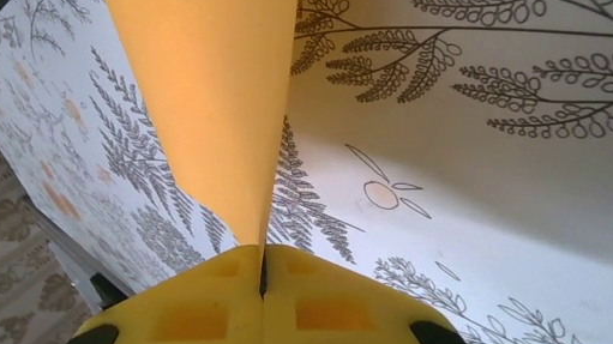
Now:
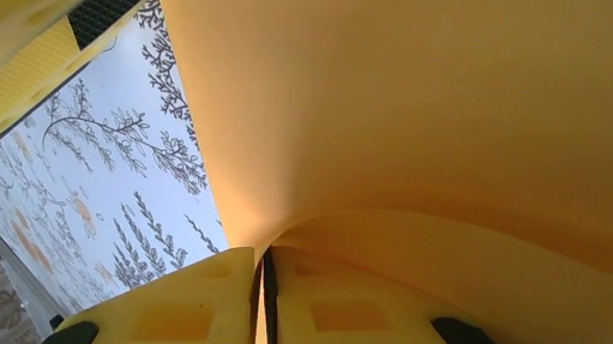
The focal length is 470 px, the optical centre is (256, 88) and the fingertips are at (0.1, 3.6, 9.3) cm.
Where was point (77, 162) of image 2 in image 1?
[55, 53]
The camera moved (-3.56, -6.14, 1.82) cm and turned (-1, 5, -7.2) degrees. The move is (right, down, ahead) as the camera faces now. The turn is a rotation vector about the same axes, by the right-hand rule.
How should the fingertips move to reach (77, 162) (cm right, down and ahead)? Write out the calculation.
Same point in image 1: (55, 53)
Lens distortion: small
Without the rotation = (55, 53) rotated by (1, -5, 7.2) degrees = (11, 14)
Disparity in y = 14 - 162 = -148 px
Pixels from centre = 14 - 88 = -74 px
Depth = (focal length * move down - pixels from centre * move ahead) / disparity = (470 * (-6.14) - (-74) * 1.82) / (-148) = (-2885.8 - (-134.68)) / (-148) = -2751.12 / (-148) = 18.6 cm
Right of the camera = (x - centre x) * depth / focal length = (77 - 256) * 18.6 / 470 = -7.1 cm
Down from the camera = (y - centre y) * depth / focal length = (162 - 88) * 18.6 / 470 = 2.9 cm
Offset = (right, down, depth) - fingertips = (-7.1, 2.9, 18.6) - (0.1, 3.6, 9.3) = (-7.2, -0.7, 9.3) cm
Would closing now pinch that exact spot? no
